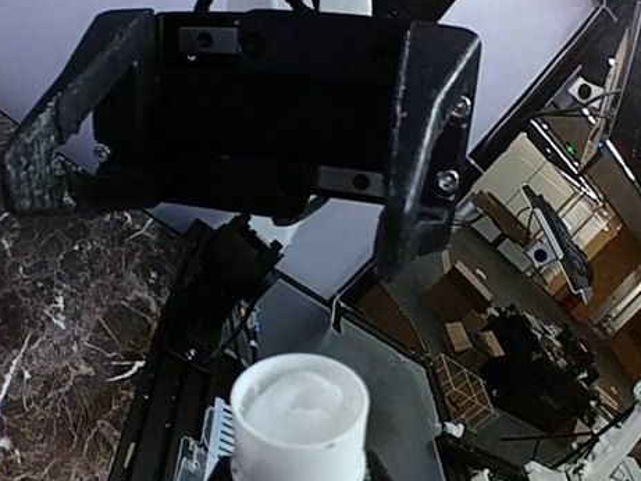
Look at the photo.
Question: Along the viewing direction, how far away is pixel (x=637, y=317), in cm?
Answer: Roughly 477.4 centimeters.

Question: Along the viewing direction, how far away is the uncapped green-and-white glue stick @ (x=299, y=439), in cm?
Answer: Roughly 6.3 centimeters.

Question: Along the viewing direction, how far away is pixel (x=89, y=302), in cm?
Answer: Roughly 47.2 centimeters.

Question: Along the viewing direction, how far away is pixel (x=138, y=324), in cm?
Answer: Roughly 50.5 centimeters.

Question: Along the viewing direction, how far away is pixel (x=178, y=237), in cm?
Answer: Roughly 69.0 centimeters.

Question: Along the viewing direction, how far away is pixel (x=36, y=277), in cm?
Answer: Roughly 44.1 centimeters.

